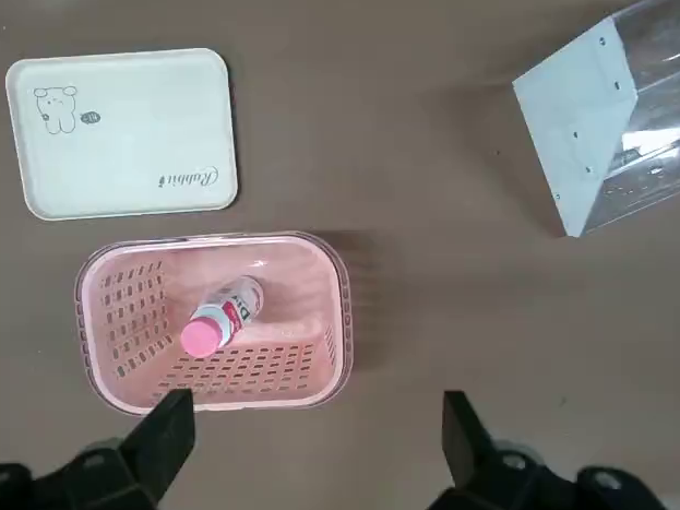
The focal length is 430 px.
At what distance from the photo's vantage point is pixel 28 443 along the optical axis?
667 mm

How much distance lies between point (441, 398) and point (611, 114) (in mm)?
448

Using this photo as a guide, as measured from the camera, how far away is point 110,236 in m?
0.62

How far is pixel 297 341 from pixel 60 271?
1.213 feet

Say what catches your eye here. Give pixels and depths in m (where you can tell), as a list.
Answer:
- brown desk (407, 155): 0.608 m
- see-through acrylic shelf (604, 122)
- pink cap (199, 339): 0.432 m
- perforated pink plastic basket (331, 308)

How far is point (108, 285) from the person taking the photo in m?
0.49

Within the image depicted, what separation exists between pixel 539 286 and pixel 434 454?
31.1 cm

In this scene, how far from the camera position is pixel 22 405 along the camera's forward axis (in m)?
0.66

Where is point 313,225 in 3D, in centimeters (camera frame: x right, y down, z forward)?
(-3.8, -4.3, 62.1)

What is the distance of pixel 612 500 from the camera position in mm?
83

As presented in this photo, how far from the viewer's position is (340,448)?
66.5 cm

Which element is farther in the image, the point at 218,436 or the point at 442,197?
the point at 218,436

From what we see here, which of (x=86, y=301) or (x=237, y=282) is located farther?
(x=237, y=282)

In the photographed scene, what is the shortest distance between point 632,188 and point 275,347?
0.56 meters

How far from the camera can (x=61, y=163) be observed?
0.61 metres

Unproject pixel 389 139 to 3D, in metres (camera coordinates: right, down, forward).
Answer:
(0.070, -0.165, 0.605)

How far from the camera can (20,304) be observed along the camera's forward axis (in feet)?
2.09

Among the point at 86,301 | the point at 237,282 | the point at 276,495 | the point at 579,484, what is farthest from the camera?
the point at 276,495
